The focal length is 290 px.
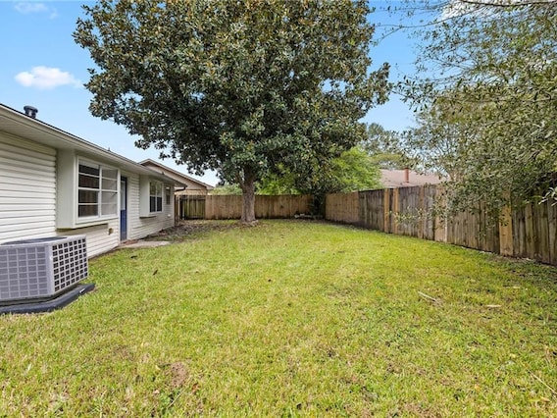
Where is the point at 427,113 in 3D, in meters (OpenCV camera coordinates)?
(2.07, -1.34, 4.12)

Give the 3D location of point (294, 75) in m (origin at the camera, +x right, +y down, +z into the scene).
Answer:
(0.57, -4.87, 10.49)

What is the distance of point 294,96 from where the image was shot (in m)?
10.5

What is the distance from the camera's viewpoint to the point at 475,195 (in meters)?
4.59

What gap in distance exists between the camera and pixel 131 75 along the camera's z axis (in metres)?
9.25

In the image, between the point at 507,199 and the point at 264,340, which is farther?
the point at 507,199

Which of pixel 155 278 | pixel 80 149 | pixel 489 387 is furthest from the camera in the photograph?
pixel 80 149

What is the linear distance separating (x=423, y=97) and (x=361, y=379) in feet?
10.7

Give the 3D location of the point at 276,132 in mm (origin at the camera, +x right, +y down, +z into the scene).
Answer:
(-111, -2796, 10590)

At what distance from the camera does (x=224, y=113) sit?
9.63 m

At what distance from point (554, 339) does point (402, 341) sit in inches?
52.2

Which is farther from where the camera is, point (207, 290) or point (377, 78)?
point (377, 78)

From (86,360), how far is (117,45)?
10.0 m

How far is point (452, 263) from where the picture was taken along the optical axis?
17.9 feet

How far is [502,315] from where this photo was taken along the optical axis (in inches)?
124

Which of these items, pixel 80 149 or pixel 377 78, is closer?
pixel 80 149

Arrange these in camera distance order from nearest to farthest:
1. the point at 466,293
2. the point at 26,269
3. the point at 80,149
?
the point at 26,269 → the point at 466,293 → the point at 80,149

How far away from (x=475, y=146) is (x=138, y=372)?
4411 mm

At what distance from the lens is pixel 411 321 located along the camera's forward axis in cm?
299

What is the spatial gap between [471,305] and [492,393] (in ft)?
5.51

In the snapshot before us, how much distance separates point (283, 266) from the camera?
17.4 ft

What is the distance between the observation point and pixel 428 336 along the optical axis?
269 cm

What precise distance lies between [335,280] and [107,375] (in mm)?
3169
